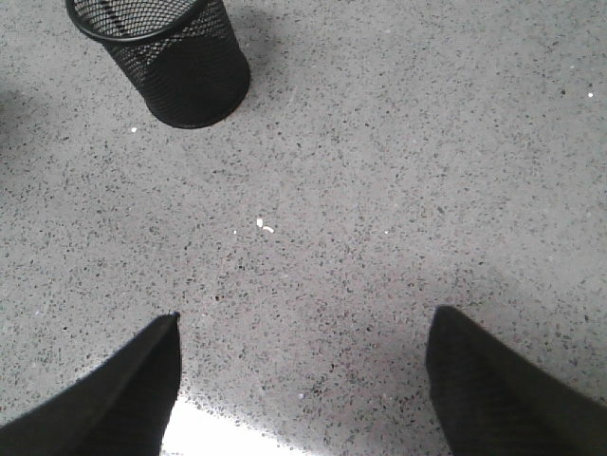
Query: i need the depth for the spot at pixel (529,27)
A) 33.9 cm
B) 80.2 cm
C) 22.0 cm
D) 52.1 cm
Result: A
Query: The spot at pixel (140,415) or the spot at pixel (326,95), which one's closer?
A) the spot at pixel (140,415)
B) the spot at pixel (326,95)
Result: A
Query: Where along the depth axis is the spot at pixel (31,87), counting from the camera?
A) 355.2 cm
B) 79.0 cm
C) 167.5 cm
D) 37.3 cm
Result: D
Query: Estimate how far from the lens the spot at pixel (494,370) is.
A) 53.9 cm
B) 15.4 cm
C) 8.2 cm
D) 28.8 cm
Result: C
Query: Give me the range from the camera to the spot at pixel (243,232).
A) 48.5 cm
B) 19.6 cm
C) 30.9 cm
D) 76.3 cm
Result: C
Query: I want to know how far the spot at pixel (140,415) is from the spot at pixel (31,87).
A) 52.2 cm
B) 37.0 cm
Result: B
